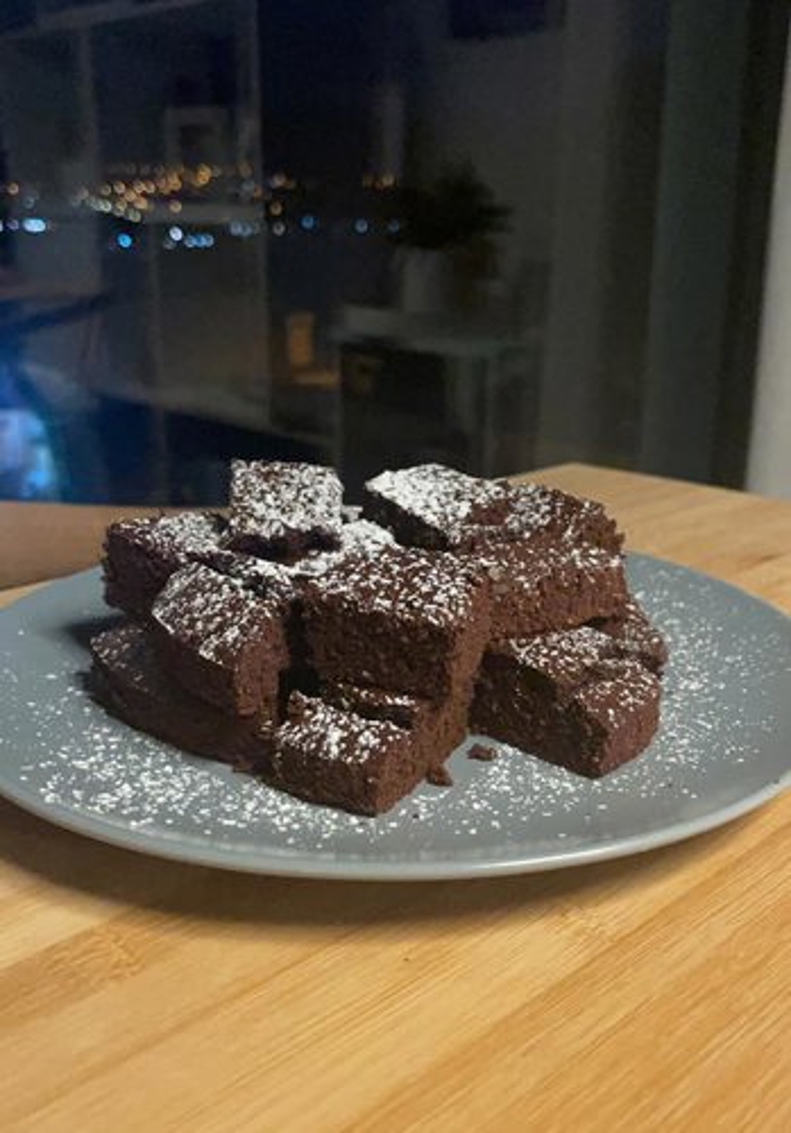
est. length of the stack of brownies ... 16.8 cm
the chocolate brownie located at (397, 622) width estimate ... 5.4 cm
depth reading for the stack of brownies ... 53.0 cm
